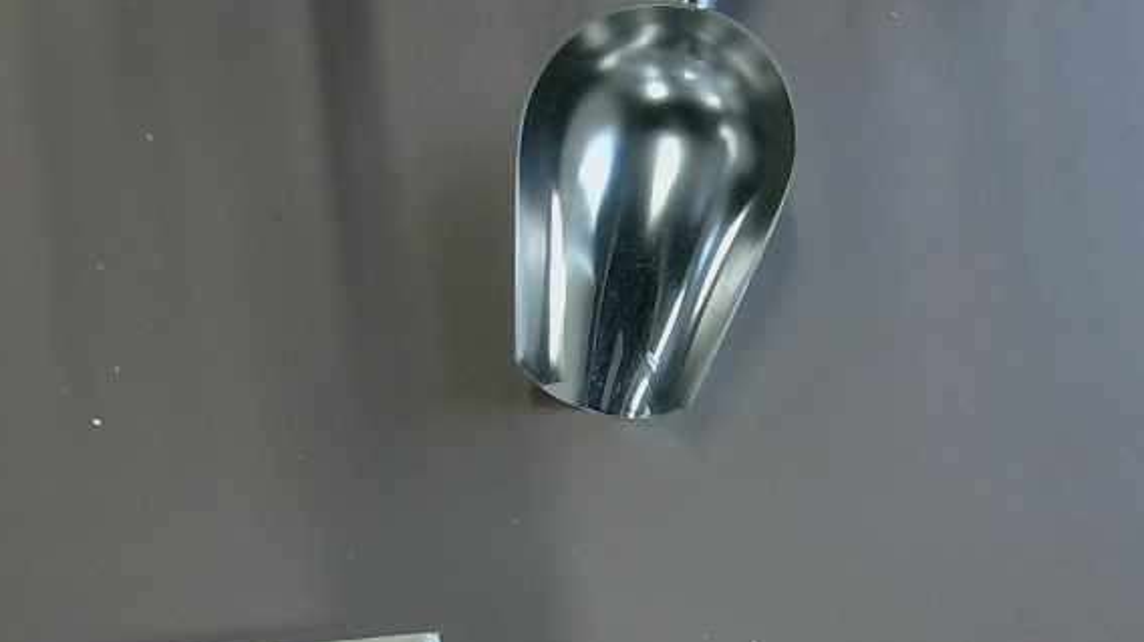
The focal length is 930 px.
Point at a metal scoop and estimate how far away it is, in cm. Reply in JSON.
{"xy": [659, 121], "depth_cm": 33.2}
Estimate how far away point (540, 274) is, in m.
0.338
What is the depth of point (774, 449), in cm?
35.5
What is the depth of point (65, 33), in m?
0.389
